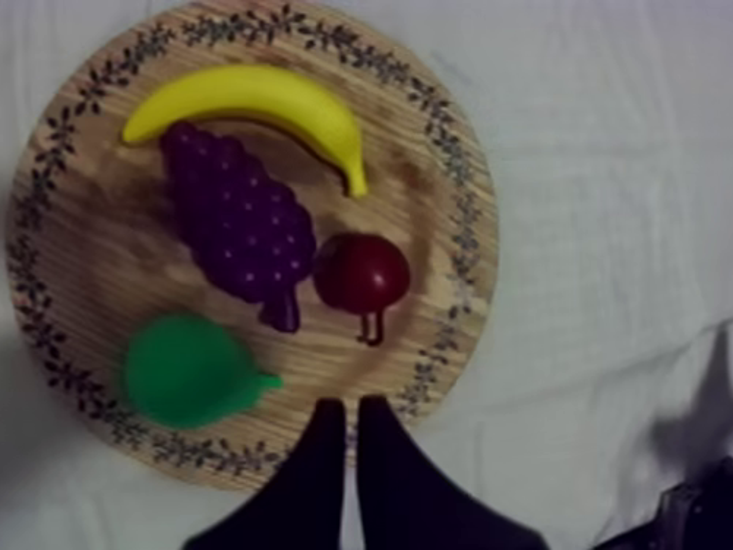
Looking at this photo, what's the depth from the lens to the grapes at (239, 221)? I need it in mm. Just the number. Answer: 305
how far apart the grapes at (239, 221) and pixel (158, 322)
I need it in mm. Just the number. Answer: 72
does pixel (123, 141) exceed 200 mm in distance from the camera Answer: Yes.
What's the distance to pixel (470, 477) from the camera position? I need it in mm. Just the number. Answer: 404
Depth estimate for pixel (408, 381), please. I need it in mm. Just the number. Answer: 377
